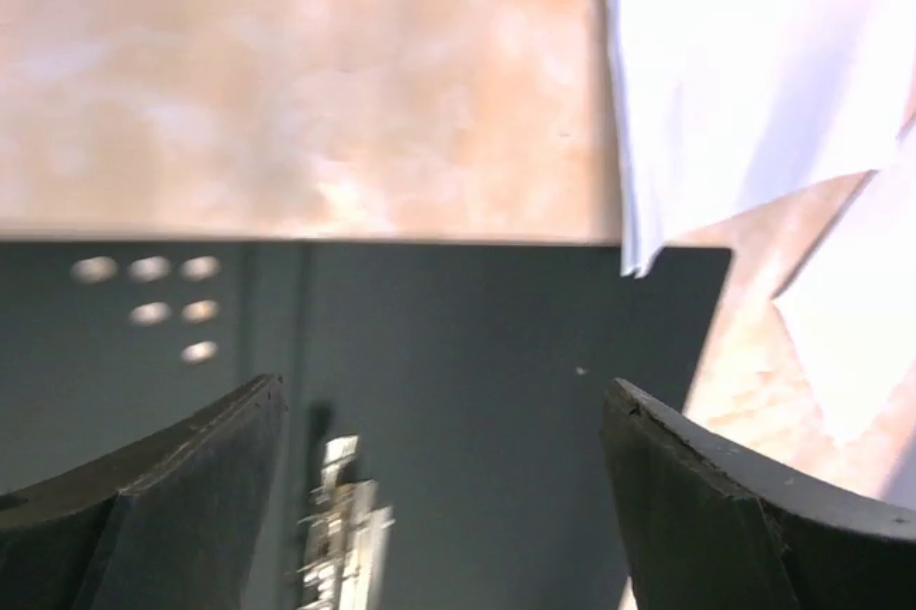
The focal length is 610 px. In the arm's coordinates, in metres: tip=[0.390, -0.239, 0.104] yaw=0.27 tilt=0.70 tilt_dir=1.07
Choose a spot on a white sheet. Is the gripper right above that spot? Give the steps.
White sheet: pixel (761, 62)
Where the gripper would land: (317, 291)
Gap right in the image ≈ 0.219 m
Gap up in the image ≈ 0.078 m
Image right, in the arm's axes = (cos(yaw), sin(yaw)) = (cos(0.27), sin(0.27)) = (0.964, 0.267)
Image up, in the arm's axes = (-sin(yaw), cos(yaw)) = (-0.267, 0.964)
Move = gap right × image right + gap up × image up = 0.219 × (0.964, 0.267) + 0.078 × (-0.267, 0.964) = (0.190, 0.134) m
New position = tip + move = (0.390, -0.239) + (0.190, 0.134) = (0.580, -0.105) m
Length of the move = √(0.190² + 0.134²) = 0.232 m
Lined up (within 0.02 m)? 0.232 ≥ 0.02, so no
